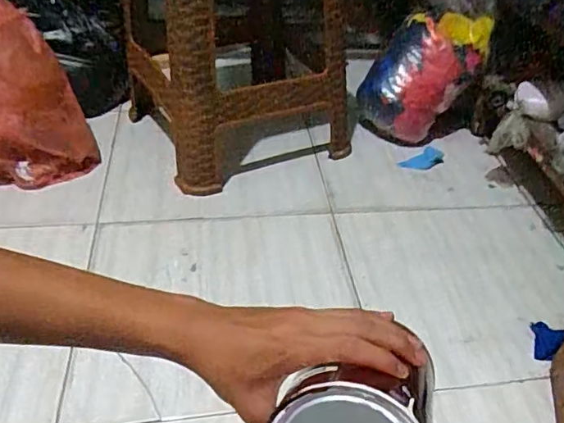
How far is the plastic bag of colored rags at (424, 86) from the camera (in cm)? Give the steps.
Opposite edges: (486, 15), (387, 138)
True size ≈ 33.4 cm
Size in the image = √((486 − 387)² + (138 − 15)²) = 158 px
Focal length ≈ 530 px
Distance from the camera = focal length × true size / size in the image = 530 × 33.4 / 158 = 112.0 cm
